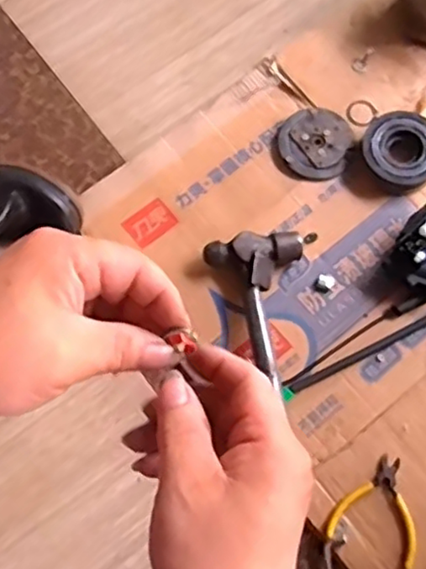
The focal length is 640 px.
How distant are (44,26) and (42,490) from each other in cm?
67.2

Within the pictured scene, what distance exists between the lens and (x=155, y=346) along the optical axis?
0.312 m

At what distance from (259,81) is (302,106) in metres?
0.073

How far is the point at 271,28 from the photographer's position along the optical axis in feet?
3.127

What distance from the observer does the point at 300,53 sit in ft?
2.997

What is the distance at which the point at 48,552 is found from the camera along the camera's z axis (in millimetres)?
752

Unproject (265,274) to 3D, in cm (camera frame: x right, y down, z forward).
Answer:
(6.5, -1.2, 78.5)

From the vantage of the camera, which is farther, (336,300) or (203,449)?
(336,300)

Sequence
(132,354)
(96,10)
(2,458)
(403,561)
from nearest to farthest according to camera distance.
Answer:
(132,354)
(403,561)
(2,458)
(96,10)

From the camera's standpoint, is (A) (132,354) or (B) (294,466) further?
(A) (132,354)

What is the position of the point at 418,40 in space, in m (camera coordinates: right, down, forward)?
(0.300, -0.355, 0.929)

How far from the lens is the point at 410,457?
2.418 feet

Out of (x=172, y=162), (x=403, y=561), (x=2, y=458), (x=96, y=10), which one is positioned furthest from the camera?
(x=96, y=10)

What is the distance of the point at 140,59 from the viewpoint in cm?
94.7

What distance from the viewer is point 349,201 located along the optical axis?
2.769 feet

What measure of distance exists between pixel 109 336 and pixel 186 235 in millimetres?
545

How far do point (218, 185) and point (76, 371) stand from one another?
0.604 meters

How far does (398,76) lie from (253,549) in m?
0.801

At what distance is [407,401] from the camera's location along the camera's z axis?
0.763 meters

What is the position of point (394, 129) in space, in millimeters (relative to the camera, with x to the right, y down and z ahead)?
(237, -203, 837)

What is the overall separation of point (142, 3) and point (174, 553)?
0.898 m

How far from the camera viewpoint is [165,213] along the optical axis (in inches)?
33.42

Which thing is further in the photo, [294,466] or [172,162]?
[172,162]
